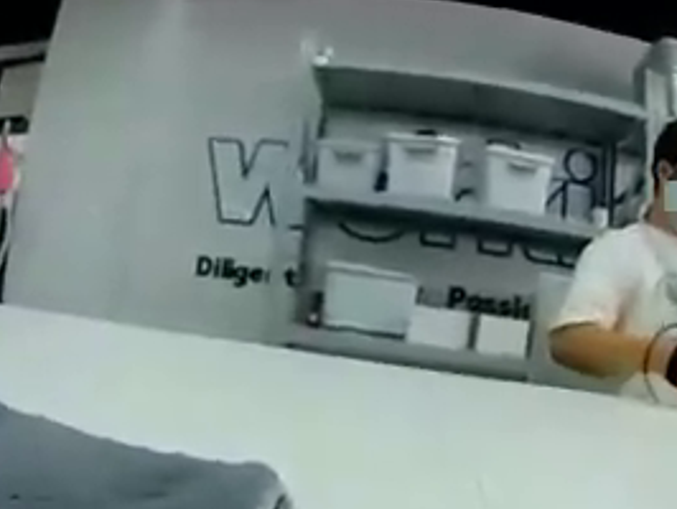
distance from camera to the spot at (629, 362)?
936 mm

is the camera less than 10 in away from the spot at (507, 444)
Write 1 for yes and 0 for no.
0

